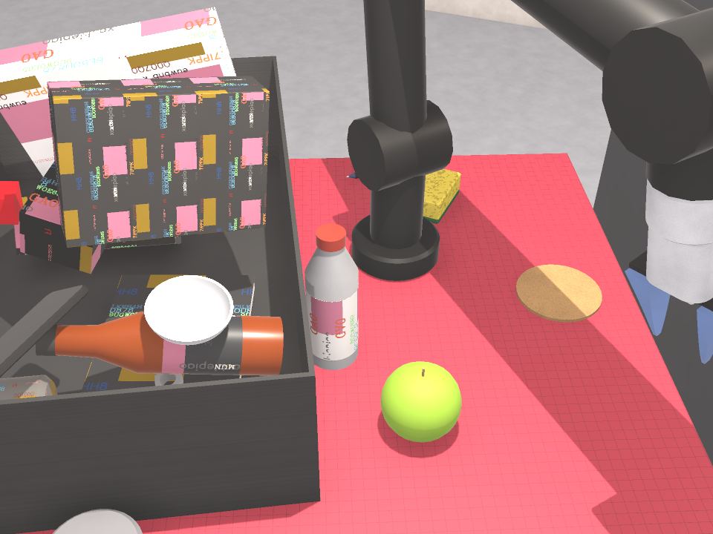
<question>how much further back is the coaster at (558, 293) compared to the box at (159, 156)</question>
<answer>Approximately 18.9 centimetres.</answer>
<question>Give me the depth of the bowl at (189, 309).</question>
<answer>Approximately 80.1 centimetres.</answer>
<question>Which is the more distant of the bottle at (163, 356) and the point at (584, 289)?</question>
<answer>The point at (584, 289).</answer>
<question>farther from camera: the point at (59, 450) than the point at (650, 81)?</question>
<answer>Yes.</answer>
